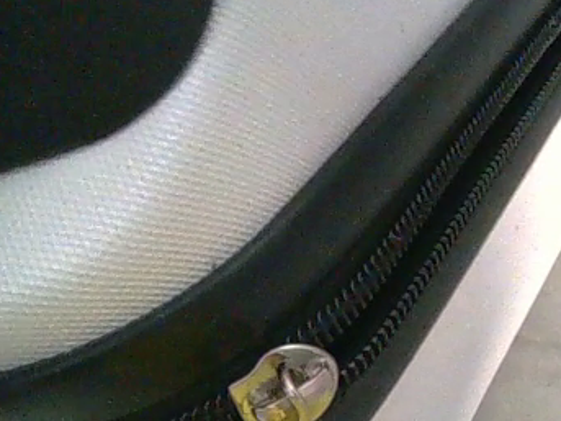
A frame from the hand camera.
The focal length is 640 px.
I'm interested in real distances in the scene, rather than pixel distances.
The distance from the point at (318, 310) to the point at (10, 320) is 4.4cm.
The camera sees the point at (10, 320) at a depth of 8.1cm.
The distance from the camera to the point at (318, 310) is 9.9cm.
The camera sees the point at (146, 167) at a depth of 8.1cm.
The point at (270, 195) is at a depth of 9.2cm.
The estimated depth of the point at (146, 339) from the camera is 8.5cm.
